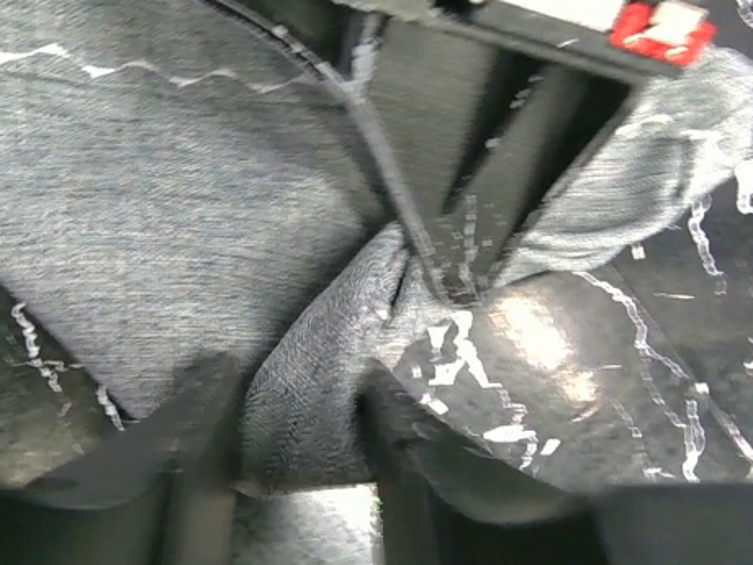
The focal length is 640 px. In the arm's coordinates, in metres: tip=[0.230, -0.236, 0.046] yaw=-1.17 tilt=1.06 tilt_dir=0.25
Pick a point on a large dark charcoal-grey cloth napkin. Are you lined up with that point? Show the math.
Large dark charcoal-grey cloth napkin: pixel (126, 159)
Where the gripper would land if lowered vertically: (294, 377)
Offset right in the picture ≈ -0.044 m
Offset up in the picture ≈ 0.057 m
Picture right, in the arm's axes = (cos(yaw), sin(yaw)) = (cos(-1.17), sin(-1.17)) = (0.390, -0.921)
Picture up, in the arm's axes = (-sin(yaw), cos(yaw)) = (0.921, 0.390)
Move = offset right × picture right + offset up × picture up = -0.044 × (0.390, -0.921) + 0.057 × (0.921, 0.390) = (0.035, 0.063) m
Goal = tip + move = (0.230, -0.236) + (0.035, 0.063) = (0.265, -0.173) m
Distance to move = √(0.035² + 0.063²) = 0.072 m
Lined up (within 0.02 m)? 0.072 ≥ 0.02, so no
